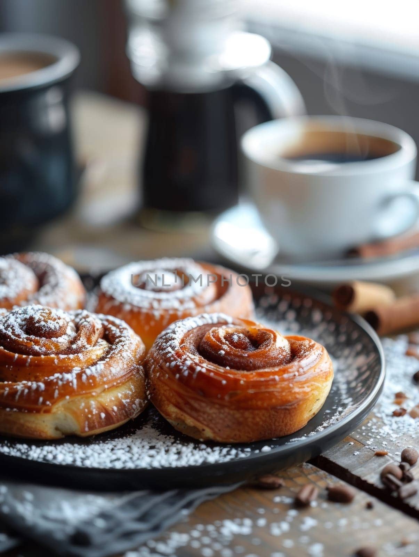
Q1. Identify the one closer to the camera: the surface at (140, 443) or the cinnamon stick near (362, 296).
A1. The surface at (140, 443).

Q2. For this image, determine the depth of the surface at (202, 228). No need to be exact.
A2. 820mm.

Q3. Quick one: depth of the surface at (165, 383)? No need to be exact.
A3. 539mm.

